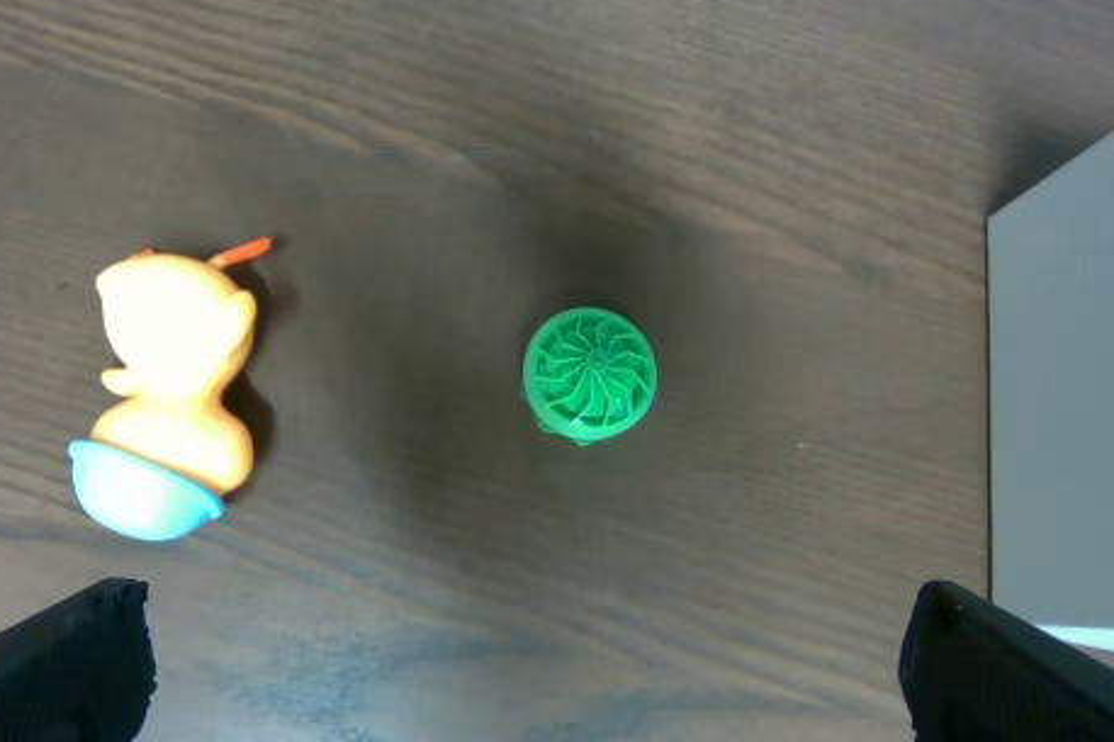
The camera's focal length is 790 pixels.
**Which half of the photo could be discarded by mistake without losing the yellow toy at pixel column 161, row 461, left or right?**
right

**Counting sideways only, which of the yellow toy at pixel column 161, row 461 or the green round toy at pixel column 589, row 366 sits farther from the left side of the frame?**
the green round toy

